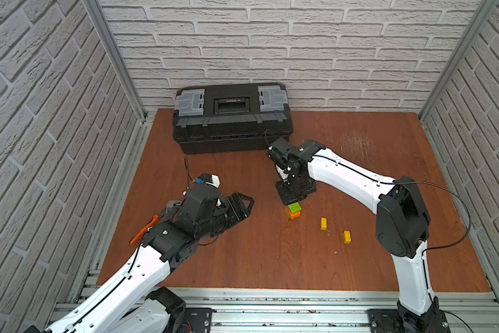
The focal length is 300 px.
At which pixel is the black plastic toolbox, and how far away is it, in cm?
(245, 116), 98.3 cm
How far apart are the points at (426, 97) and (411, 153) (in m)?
0.259
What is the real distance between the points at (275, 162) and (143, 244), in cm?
36.1
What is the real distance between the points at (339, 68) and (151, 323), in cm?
96.0
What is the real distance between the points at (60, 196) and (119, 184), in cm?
29.0
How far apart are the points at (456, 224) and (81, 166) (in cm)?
116.2
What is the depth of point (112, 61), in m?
1.031
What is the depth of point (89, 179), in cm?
91.4
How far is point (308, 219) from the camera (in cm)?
94.2
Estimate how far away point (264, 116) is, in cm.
99.3
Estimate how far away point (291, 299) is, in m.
0.822
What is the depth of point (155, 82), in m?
1.147
